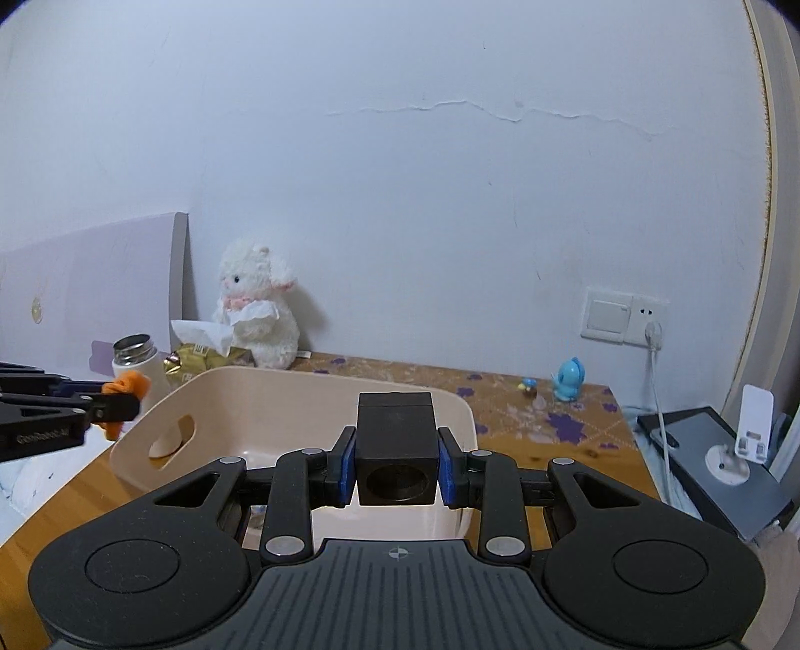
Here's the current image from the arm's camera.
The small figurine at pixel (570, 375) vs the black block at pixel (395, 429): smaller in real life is the black block.
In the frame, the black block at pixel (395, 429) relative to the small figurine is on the left.
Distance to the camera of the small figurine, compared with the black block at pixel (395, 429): farther.
